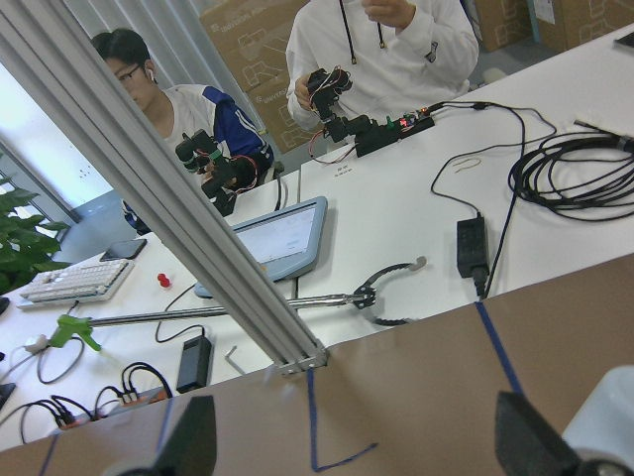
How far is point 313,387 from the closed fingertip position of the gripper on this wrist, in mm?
464

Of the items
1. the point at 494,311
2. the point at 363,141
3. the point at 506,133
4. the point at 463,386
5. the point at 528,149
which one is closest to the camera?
the point at 463,386

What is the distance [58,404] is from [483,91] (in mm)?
1125

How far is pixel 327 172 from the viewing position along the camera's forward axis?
1147 mm

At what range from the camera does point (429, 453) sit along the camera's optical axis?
48.0 centimetres

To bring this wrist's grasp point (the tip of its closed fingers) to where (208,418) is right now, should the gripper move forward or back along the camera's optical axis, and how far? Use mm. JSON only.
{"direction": "back", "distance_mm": 23}

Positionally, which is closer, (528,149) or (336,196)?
(528,149)

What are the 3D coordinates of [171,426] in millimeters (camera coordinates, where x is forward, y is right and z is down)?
(667, -213, 274)

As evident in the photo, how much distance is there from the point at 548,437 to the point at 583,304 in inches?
18.56

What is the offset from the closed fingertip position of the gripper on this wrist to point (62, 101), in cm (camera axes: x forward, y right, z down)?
(22.2, -22.5, -17.1)

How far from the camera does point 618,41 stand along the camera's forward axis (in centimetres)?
98.0

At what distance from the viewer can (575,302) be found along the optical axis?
0.526 metres

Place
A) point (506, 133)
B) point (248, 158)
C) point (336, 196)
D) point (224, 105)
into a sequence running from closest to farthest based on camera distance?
point (506, 133), point (336, 196), point (248, 158), point (224, 105)

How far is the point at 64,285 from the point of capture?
4.236ft

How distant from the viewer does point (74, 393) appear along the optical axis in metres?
0.957

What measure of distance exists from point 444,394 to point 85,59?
18.96 inches

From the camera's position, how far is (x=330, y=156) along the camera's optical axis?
120.2cm

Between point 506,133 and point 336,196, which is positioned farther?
point 336,196

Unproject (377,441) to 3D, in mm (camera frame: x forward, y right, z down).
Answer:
(514, 66, 227)

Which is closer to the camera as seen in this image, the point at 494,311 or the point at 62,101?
the point at 62,101

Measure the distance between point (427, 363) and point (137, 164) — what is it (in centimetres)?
39.2

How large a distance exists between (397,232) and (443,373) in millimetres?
369

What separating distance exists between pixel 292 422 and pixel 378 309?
0.795ft

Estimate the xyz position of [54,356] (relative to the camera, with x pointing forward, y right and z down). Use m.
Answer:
(1.097, -0.631, 0.283)

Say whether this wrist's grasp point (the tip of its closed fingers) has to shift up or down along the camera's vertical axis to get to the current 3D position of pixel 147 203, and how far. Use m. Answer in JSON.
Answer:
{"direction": "up", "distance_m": 0.091}

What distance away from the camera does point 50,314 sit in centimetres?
126.3

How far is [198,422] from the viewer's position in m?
0.127
